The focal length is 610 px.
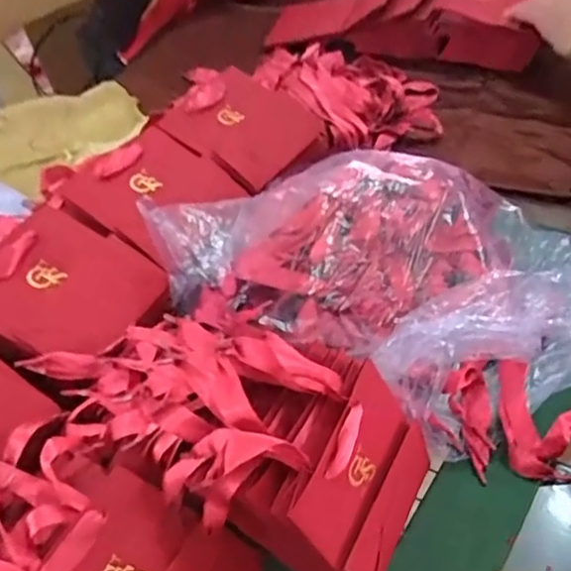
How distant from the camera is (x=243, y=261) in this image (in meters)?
0.627

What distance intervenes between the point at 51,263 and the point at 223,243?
17.3cm

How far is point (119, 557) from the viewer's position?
43.6 cm

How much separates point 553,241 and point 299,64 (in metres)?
0.477

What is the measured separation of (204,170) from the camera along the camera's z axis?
28.94 inches

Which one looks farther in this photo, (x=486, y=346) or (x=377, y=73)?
(x=377, y=73)

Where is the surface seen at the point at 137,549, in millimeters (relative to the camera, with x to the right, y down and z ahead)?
(-108, 196, 441)

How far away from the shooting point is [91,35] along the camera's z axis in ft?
4.492

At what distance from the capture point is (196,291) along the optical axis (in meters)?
0.636

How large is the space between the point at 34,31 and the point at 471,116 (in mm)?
1086

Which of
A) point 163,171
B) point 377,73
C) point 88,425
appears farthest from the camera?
point 377,73

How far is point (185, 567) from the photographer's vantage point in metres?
0.443

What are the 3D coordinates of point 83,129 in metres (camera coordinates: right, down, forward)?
(-0.281, -0.208, 1.027)

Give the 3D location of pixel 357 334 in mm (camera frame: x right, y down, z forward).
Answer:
(72, 51, 591)

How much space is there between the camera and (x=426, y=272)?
0.615 m

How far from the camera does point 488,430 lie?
51.8cm

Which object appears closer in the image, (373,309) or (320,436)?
(320,436)

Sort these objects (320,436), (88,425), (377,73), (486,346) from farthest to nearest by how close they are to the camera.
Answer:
(377,73) → (88,425) → (486,346) → (320,436)

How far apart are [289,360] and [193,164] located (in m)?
0.368

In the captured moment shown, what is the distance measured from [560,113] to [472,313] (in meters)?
0.502

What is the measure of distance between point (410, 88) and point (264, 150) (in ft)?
0.985

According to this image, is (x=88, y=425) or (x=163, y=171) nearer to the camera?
(x=88, y=425)

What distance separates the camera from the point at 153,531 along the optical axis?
45.0cm
